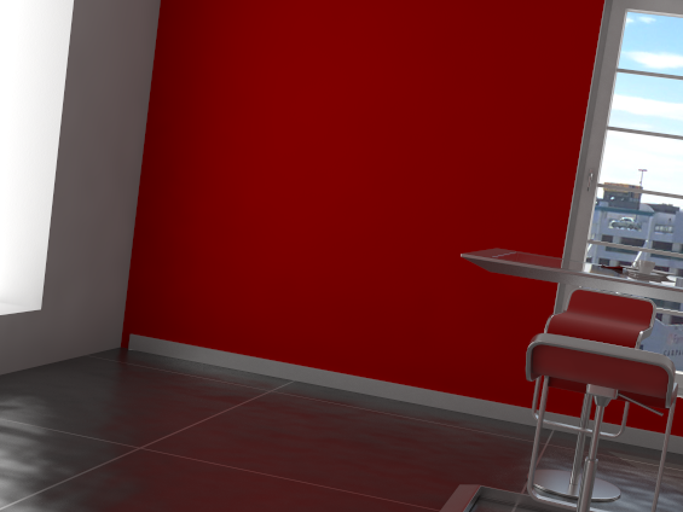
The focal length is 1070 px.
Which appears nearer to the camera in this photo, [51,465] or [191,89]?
[51,465]

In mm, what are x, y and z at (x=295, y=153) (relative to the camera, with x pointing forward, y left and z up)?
(6128, 255, 573)

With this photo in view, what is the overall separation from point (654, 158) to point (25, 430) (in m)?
3.44

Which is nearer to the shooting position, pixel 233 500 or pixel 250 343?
pixel 233 500

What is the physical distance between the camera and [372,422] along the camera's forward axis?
5359mm

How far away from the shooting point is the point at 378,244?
600 centimetres

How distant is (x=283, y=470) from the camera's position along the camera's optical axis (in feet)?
14.1

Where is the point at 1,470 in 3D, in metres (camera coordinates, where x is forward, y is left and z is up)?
(3.84, 1.19, -0.76)

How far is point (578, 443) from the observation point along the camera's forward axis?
458 centimetres

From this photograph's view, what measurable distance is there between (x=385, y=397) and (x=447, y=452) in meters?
1.10

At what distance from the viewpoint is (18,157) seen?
18.4 feet

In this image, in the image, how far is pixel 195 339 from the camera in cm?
634

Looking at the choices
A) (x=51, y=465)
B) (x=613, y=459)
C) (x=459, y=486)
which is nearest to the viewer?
(x=51, y=465)

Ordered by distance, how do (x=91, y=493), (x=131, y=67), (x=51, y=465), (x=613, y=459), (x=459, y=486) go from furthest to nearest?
(x=131, y=67) → (x=613, y=459) → (x=459, y=486) → (x=51, y=465) → (x=91, y=493)

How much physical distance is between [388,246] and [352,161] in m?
0.52

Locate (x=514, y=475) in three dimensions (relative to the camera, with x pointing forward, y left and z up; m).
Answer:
(4.67, -0.77, -0.97)

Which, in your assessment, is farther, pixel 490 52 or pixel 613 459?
pixel 490 52

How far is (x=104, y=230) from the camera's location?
6.10 m

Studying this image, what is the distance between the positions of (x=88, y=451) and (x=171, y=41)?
2893mm

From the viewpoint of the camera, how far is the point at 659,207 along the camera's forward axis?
568cm

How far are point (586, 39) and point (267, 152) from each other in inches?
73.8

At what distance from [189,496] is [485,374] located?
8.06ft

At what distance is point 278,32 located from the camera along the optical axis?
6134 millimetres
